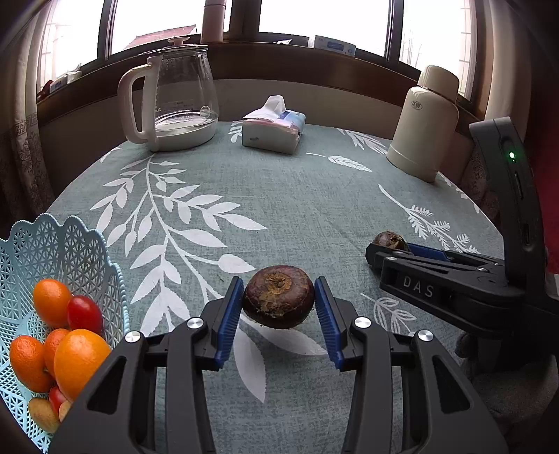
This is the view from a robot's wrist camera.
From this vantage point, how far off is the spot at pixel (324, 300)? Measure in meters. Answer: 0.097 metres, roughly.
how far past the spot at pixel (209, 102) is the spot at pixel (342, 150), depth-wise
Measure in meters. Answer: By about 0.060 metres.
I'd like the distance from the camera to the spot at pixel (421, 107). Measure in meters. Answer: The depth is 0.288 metres.
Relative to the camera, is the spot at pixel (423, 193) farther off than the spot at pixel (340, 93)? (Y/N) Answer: N
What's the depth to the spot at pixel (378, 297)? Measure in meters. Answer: I'd estimate 0.157 metres.
